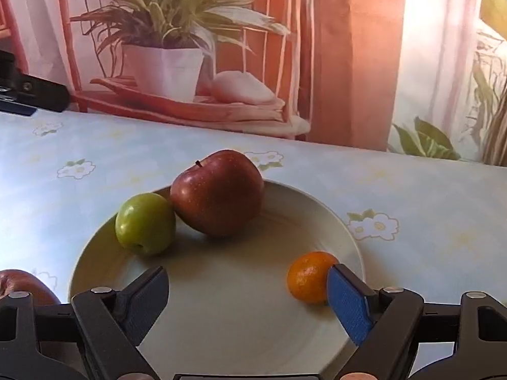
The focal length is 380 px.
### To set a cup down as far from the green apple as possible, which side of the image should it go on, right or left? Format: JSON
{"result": "right"}

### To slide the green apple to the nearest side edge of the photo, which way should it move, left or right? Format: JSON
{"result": "left"}

